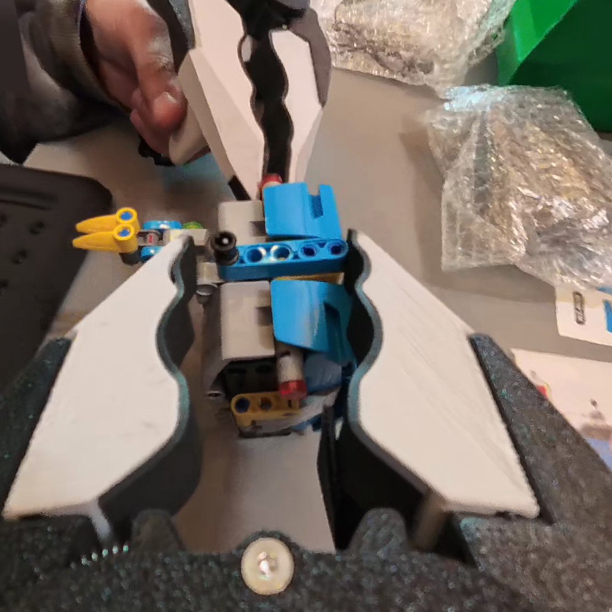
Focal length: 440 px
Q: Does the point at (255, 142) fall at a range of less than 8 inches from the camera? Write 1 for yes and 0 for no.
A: 1
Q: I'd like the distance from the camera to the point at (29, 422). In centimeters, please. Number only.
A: 7.1
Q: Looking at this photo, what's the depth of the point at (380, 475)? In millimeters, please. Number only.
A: 71
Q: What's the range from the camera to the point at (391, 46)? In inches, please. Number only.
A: 13.3
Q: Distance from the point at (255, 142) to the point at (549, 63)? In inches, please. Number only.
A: 9.2
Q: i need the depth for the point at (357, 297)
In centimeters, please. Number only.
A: 10.6
